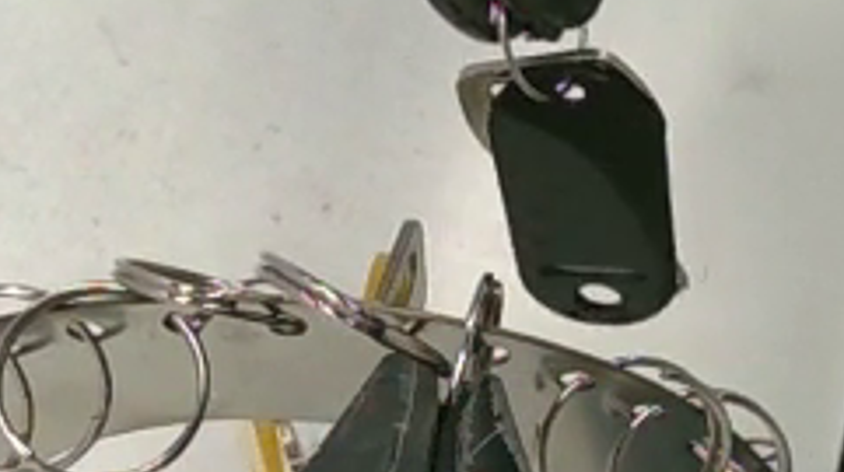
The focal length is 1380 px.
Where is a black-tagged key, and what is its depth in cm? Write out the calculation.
Position in the image: (576, 127)
Endpoints: (505, 198), (668, 181)
Apparent size = √((668 - 505)² + (198 - 181)²) = 164 px
Actual size ≈ 2.0 cm
Distance = focal length · actual size / apparent size = 1380 · 2.0 / 164 = 16.8 cm
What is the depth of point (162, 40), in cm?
53.2
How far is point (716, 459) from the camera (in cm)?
16.5
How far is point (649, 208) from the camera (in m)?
0.164
